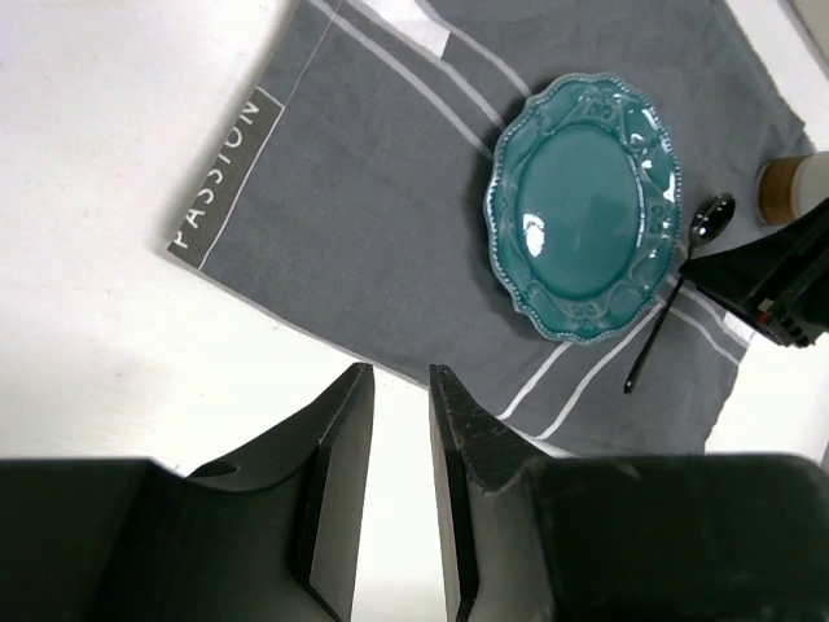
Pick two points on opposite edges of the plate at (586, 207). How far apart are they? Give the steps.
Physical span ≈ 20.2 cm
Opposite edges: (582, 74), (582, 344)
Span in the image = 344 − 74 = 270 px
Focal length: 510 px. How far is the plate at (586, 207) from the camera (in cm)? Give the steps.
Distance from the camera = focal length × physical span / span in the image = 510 × 20.2 / 270 = 38.2 cm
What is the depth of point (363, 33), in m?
0.30
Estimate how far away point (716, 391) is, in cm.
52.6
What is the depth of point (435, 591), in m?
0.39
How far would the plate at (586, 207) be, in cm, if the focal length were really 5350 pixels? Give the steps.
Distance from the camera = focal length × physical span / span in the image = 5350 × 20.2 / 270 = 400.3 cm
